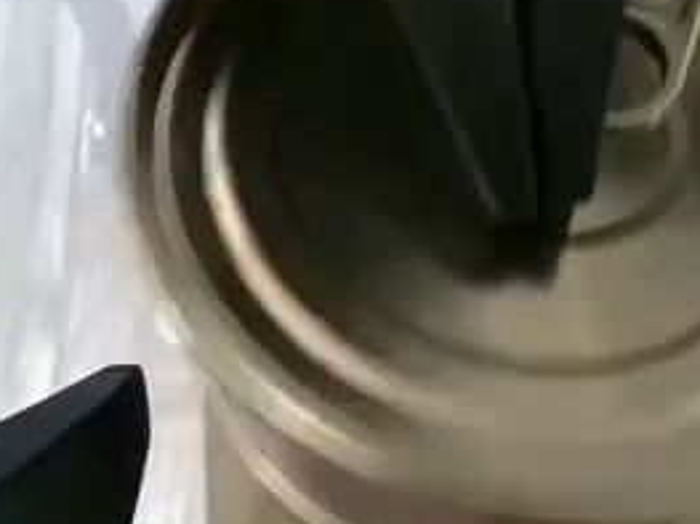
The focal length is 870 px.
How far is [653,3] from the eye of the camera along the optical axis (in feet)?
0.318

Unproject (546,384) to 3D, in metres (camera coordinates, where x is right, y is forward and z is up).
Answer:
(0.018, 0.080, -0.011)

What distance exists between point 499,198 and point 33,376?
26.3 cm

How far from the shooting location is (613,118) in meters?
0.093

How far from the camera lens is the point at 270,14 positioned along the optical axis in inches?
3.88

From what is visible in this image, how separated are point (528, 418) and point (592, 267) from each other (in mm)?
18

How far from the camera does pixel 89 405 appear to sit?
0.302 ft

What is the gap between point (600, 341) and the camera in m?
0.082

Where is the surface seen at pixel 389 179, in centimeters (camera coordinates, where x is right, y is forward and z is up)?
(0.4, 9.0, 0.9)

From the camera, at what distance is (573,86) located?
87 mm

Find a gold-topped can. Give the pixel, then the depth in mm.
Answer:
[624, 363], 80 mm

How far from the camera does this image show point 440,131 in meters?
0.094

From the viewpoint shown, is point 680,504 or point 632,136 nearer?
point 680,504

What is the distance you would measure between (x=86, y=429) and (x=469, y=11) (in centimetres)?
5.7

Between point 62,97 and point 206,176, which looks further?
point 62,97

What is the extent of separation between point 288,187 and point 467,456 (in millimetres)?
33

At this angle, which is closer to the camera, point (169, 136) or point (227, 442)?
point (169, 136)

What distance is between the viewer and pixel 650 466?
0.242 ft
